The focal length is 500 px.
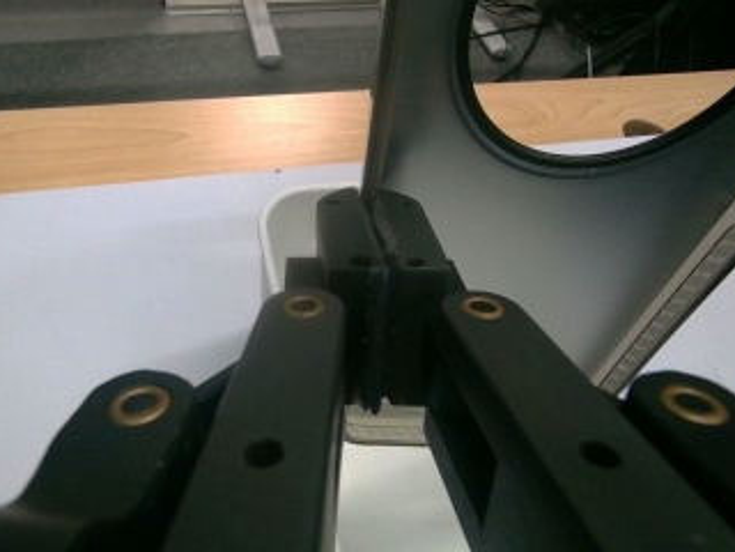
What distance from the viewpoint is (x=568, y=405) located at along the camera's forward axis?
61mm

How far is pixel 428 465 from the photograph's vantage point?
0.238m

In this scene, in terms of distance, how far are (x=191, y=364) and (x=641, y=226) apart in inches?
7.82

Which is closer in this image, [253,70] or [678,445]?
[678,445]

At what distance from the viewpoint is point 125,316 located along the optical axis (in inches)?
9.74

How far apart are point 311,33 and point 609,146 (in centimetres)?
133.9

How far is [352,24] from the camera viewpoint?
160.4cm

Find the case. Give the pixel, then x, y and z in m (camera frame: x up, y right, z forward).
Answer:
[579,231], at (0.012, 0.058, 0.141)

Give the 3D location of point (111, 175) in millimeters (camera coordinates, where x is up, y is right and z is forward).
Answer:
(66, -170, 317)

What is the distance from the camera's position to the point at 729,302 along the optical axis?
346 millimetres

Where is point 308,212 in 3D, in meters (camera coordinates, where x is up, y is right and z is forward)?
(0.026, -0.025, 0.208)

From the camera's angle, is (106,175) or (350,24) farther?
(350,24)

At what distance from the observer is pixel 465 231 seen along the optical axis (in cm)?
13.8

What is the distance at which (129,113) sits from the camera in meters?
0.349

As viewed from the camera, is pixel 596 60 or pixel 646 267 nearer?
pixel 646 267

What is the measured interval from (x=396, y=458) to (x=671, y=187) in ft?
0.541

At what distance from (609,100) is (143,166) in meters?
0.425

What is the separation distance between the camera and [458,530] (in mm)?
224
